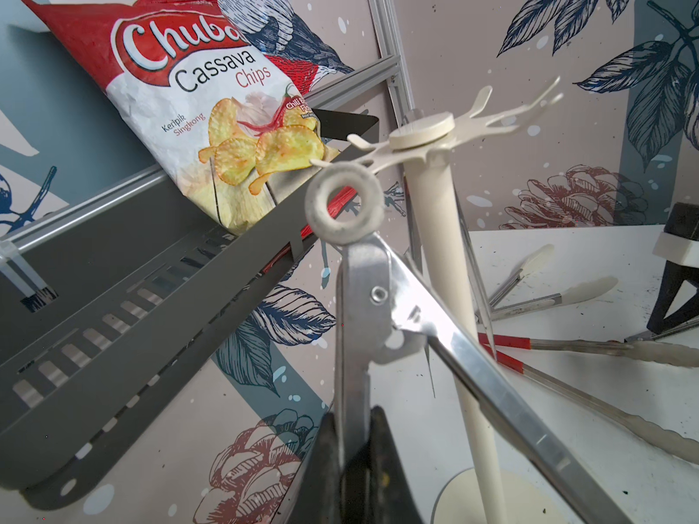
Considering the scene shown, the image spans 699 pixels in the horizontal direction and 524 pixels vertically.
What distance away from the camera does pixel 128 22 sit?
0.24 metres

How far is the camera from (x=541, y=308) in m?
0.52

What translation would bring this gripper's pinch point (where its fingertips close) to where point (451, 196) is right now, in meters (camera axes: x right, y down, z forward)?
(0.045, -0.075, 0.030)

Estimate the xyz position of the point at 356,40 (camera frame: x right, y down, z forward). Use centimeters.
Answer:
(1.4, -42.7, 59.8)

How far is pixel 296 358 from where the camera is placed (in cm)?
50.5

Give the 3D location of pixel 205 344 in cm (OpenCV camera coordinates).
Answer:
(-9.9, 5.3, 20.3)

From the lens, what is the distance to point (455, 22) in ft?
1.96

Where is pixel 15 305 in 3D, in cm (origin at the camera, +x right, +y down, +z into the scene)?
(-22.1, 2.7, 19.1)

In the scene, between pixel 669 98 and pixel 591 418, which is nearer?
pixel 591 418

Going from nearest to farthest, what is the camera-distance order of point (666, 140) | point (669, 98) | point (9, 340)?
point (9, 340), point (669, 98), point (666, 140)

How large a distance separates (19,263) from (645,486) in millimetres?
581

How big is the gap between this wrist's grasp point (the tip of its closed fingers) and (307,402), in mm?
454

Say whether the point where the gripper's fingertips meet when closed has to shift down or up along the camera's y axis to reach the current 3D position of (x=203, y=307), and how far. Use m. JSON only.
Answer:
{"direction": "up", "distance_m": 0.023}

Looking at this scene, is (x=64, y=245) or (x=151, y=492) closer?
(x=64, y=245)

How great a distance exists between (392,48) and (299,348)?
25.03 inches

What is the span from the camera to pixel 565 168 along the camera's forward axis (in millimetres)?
664

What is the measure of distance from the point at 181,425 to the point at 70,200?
25.4cm

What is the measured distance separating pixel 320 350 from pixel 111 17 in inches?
19.17

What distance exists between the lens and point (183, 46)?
257 millimetres

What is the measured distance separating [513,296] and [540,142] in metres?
0.34

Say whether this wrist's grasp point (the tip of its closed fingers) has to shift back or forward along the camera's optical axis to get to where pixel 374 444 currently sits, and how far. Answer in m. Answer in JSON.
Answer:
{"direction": "back", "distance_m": 0.020}

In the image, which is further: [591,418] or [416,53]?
[416,53]

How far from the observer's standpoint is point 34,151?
0.24 metres

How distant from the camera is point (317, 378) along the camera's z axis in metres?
0.53

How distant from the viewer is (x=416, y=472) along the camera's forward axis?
394mm

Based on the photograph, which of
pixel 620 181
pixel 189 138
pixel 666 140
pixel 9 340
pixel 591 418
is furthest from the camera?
pixel 620 181

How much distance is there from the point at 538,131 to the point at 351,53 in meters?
0.43
